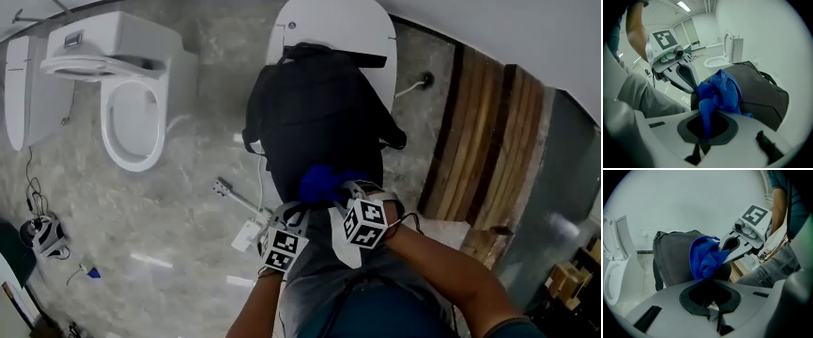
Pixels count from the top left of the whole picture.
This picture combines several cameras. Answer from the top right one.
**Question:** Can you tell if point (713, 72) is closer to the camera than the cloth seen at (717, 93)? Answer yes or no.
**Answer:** no

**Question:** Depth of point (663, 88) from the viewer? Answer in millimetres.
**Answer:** ~1418 mm

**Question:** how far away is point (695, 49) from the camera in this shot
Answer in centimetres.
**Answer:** ~351.0 cm

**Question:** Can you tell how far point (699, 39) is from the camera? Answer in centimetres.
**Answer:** ~290.5 cm

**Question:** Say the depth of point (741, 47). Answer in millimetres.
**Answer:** ~462 mm

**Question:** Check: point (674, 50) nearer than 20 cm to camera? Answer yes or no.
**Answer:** yes

